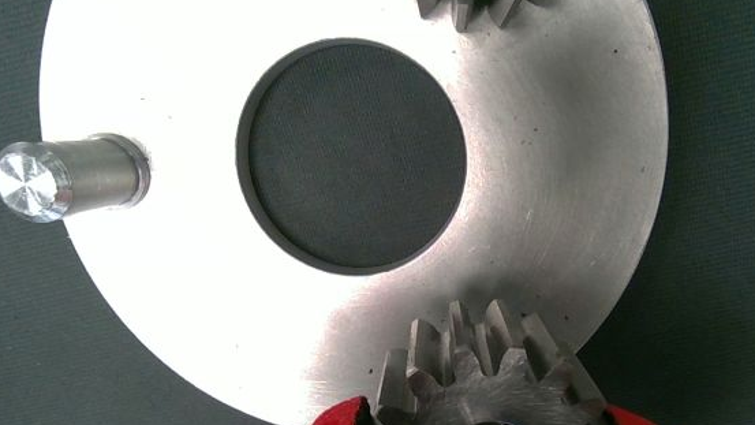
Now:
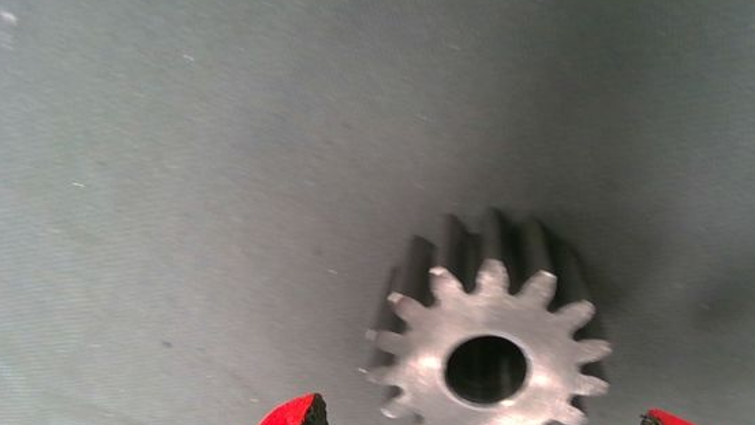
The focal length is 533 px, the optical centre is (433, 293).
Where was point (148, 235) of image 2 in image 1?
out of view
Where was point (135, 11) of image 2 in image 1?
out of view
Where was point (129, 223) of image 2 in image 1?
out of view
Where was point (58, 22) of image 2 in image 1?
out of view
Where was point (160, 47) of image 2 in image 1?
out of view
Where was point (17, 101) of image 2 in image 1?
out of view
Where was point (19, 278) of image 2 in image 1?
out of view
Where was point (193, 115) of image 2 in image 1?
out of view
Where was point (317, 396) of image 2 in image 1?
on the gripper
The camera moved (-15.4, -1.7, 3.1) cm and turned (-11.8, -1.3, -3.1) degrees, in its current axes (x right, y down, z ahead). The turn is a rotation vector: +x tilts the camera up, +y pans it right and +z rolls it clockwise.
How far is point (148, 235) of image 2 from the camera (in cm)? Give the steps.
Match in image 1: out of view, so can't triangulate
Depth by eye ≈ 10.6 cm
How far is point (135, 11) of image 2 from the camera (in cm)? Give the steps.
Match in image 1: out of view, so can't triangulate
Depth by eye ≈ 8.7 cm
